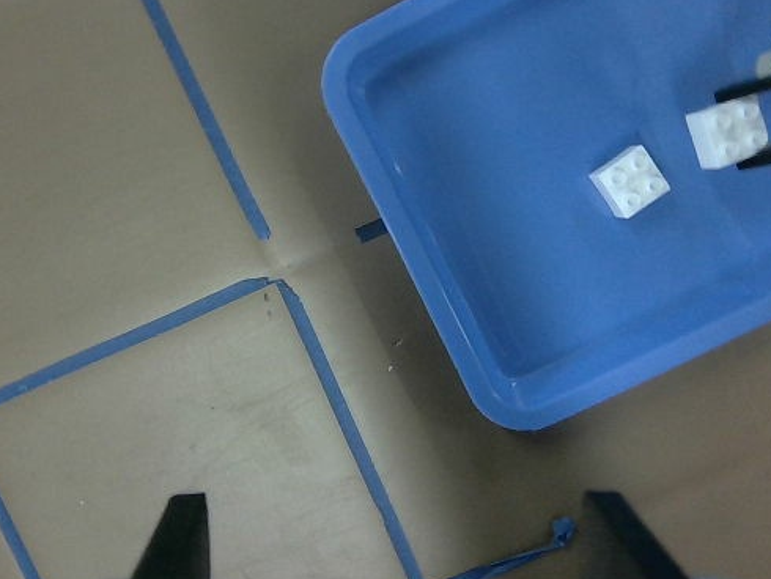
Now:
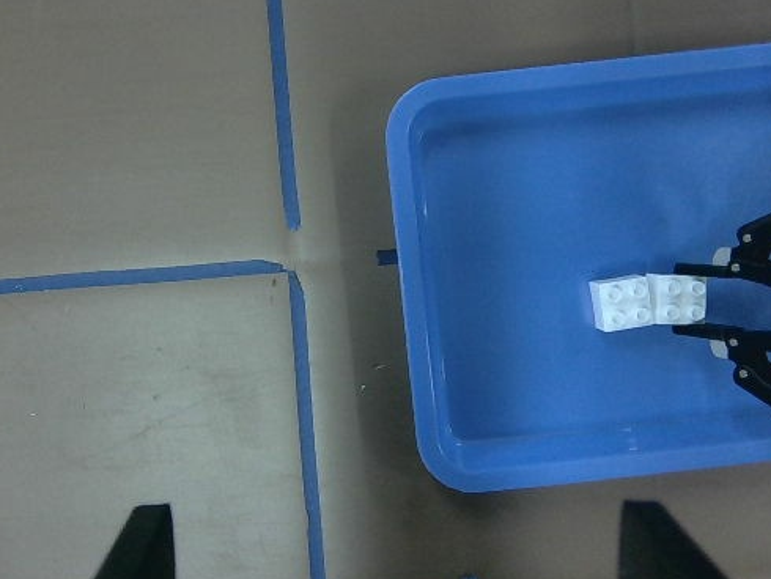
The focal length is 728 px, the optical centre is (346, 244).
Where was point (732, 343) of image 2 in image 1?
moved
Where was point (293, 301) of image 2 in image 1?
[294, 301]
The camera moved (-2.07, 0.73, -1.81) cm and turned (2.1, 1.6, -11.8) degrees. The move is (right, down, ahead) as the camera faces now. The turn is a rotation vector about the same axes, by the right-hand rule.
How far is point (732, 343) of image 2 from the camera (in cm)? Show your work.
In image 1: it moved, so can't triangulate
Depth ≈ 43.4 cm
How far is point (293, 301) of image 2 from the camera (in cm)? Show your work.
In image 1: (294, 301)
Lens distortion: small
Without the rotation = (294, 301) rotated by (-2.1, -1.6, 11.8) degrees = (260, 314)
Parallax in x = 260 − 293 = -33 px
Pixels from centre = 260 − 346 = -86 px
Depth = (focal length × move right − pixels from centre × move ahead) ÷ parallax = (728 × (-2.07) − (-86) × (-1.81)) ÷ (-33) = (-1506.96 − 155.66) ÷ (-33) = -1662.62 ÷ (-33) = 50.4 cm
